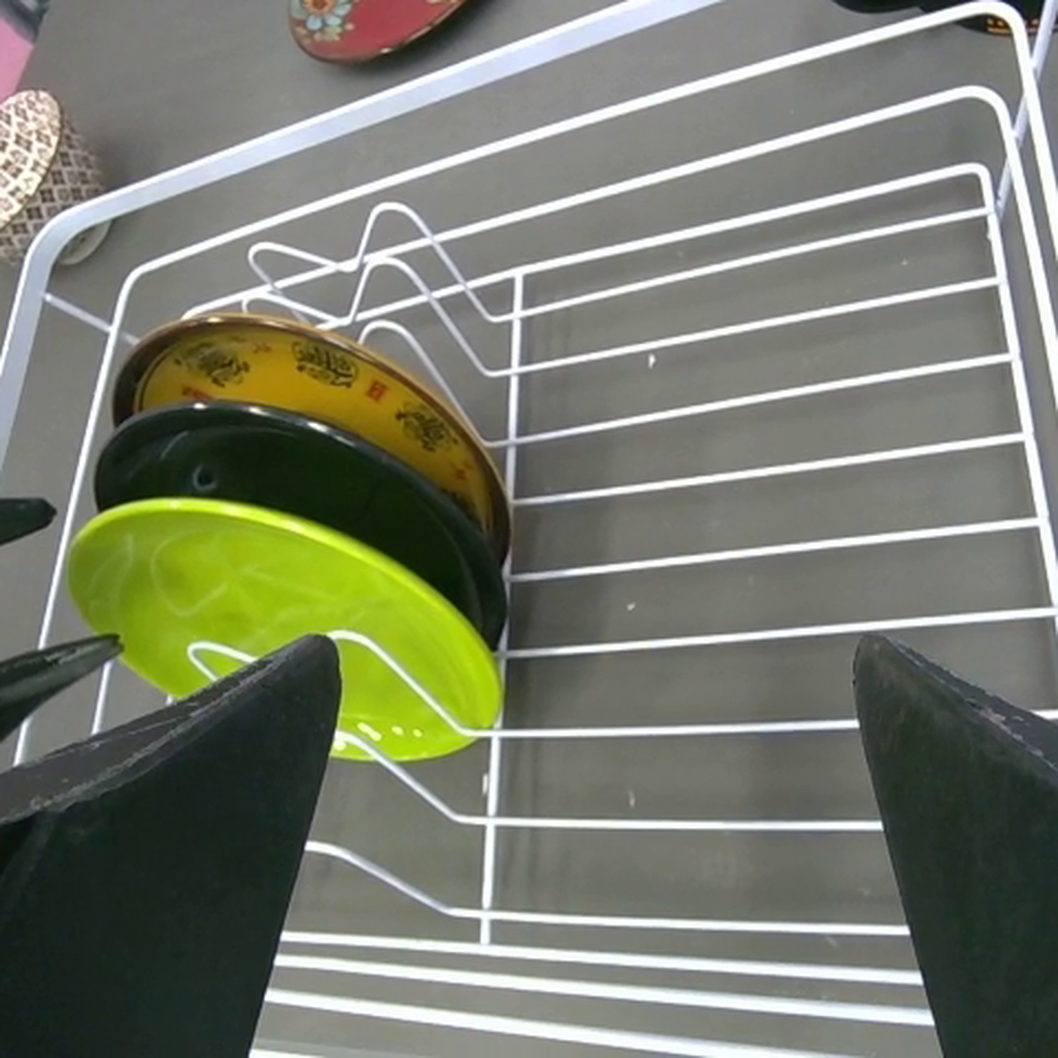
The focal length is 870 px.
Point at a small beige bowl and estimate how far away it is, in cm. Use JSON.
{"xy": [23, 166], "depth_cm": 50.8}
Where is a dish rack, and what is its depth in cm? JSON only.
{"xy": [649, 869], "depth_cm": 30.1}
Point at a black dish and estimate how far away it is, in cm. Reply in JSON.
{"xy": [243, 452], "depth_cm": 27.3}
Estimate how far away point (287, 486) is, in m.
0.276
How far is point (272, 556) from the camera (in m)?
0.262
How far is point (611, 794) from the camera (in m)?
0.314
